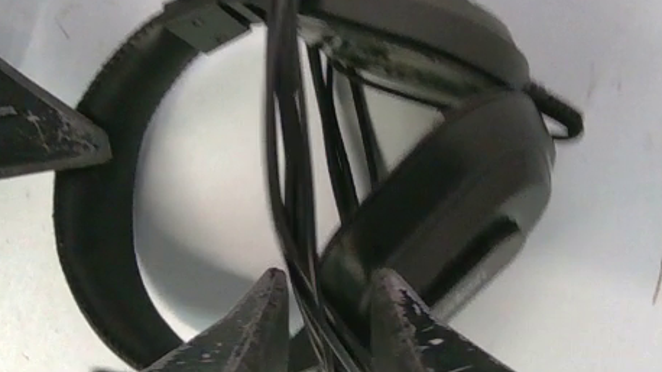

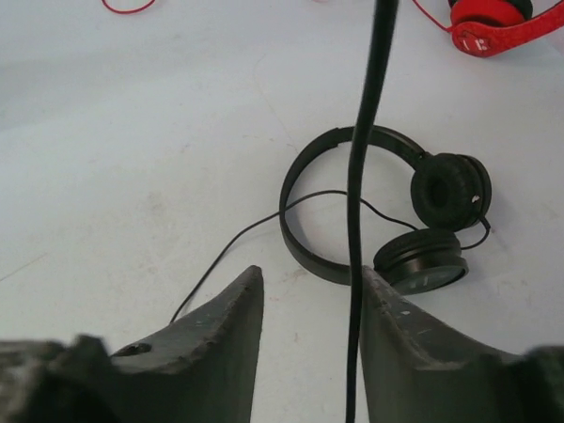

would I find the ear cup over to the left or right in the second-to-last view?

right

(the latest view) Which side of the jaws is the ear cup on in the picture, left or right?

right

